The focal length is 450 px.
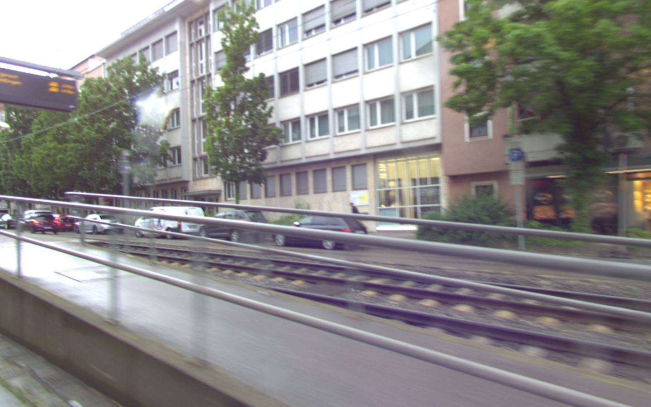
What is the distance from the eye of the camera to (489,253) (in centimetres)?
1591

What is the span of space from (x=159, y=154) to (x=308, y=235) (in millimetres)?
19855

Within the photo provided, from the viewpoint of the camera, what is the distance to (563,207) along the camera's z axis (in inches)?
739

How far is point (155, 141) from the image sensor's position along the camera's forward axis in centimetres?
3312

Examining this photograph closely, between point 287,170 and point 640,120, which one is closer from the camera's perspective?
point 640,120

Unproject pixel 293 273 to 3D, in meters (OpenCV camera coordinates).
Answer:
(-0.86, 1.85, 12.15)

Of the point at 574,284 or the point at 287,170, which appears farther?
the point at 287,170

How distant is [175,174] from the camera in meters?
37.1

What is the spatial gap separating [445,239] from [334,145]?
1068cm

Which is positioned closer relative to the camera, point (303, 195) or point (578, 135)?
point (578, 135)

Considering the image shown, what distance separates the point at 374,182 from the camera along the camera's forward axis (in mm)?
24931

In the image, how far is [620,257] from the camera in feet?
43.9

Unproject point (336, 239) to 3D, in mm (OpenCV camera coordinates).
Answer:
(434, 1373, 17785)

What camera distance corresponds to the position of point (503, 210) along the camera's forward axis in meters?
16.6

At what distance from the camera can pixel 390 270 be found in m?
11.5

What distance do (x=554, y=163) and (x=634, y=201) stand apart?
313 centimetres

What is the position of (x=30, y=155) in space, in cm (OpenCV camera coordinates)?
(-2824, -441, 4301)

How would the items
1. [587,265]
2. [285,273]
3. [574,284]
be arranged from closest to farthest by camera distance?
[574,284] → [285,273] → [587,265]

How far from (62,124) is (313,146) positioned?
2467 centimetres

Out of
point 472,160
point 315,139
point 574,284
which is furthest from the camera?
point 315,139

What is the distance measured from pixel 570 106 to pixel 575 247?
172 inches

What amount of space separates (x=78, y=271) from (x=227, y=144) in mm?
19852

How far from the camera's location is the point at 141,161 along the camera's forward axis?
34.1 metres
